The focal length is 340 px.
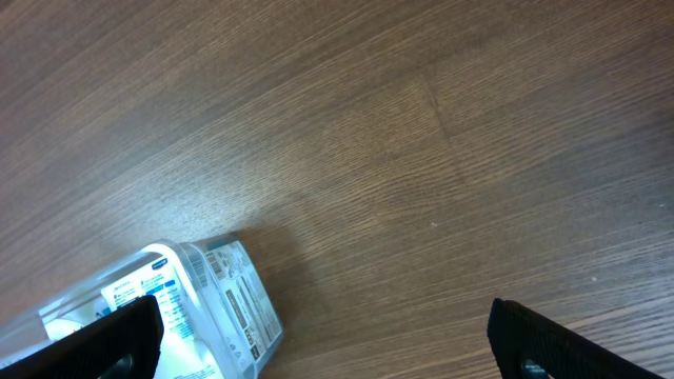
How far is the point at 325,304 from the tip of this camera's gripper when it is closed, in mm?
216

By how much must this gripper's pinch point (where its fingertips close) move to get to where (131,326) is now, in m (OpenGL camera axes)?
(-0.047, 0.002, 0.015)

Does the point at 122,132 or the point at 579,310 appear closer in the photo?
the point at 579,310

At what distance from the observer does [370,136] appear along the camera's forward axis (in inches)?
11.15

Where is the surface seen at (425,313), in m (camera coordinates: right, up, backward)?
(0.076, -0.103, -0.280)

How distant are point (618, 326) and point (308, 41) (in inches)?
12.86

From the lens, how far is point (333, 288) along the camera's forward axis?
0.977ft

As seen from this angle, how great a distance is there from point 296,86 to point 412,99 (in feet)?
0.326

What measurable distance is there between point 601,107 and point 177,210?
364 millimetres

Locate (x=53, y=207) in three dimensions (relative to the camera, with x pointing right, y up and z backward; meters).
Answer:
(-0.306, -0.021, -0.369)

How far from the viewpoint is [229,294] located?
0.258 meters

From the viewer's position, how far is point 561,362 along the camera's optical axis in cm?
6.8

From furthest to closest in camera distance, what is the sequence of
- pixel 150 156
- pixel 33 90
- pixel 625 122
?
pixel 33 90
pixel 150 156
pixel 625 122

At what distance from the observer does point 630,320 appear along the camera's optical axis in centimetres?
24.6

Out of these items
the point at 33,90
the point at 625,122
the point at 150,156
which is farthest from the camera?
the point at 33,90

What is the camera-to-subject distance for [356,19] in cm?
28.1

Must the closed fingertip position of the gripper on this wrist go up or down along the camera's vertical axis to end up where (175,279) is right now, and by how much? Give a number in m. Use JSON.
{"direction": "down", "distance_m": 0.029}

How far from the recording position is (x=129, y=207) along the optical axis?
1.131 feet

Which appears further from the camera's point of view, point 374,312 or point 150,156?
point 150,156

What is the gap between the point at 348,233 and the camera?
29.2cm

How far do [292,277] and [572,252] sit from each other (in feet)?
0.735

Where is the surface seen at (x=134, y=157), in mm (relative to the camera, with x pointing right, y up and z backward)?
(-200, 31, -340)

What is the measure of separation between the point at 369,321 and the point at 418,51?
227 millimetres

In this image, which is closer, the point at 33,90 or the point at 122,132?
the point at 122,132

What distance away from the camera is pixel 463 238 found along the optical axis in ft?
0.885

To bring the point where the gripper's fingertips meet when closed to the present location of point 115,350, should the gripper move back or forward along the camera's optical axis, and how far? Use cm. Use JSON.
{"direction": "back", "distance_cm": 2.1}

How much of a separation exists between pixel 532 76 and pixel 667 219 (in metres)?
0.136
